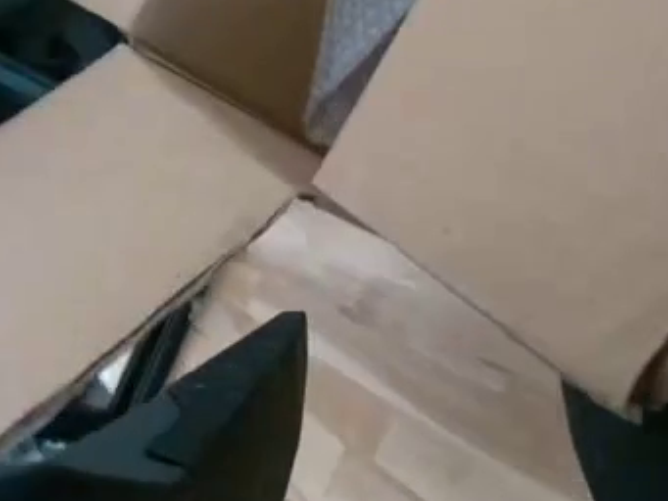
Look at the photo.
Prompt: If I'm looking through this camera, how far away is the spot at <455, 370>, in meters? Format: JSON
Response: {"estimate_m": 0.457}

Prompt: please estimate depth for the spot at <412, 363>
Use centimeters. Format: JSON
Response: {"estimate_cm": 49.0}

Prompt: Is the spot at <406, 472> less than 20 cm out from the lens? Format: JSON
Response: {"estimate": false}

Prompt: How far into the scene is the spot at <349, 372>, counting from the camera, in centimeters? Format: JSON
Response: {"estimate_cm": 53.8}

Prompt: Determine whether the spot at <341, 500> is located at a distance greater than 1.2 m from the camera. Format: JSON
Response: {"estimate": false}

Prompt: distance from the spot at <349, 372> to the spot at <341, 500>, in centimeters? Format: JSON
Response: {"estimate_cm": 9.9}

